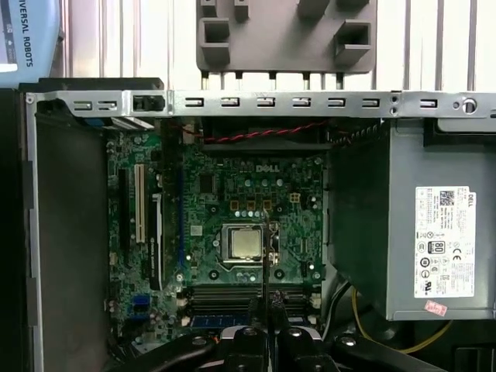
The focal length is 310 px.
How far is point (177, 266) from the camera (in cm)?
35.0
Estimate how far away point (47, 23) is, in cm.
31.3
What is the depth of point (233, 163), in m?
0.347
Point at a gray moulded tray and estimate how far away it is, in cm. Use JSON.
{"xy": [243, 35], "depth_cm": 34.9}
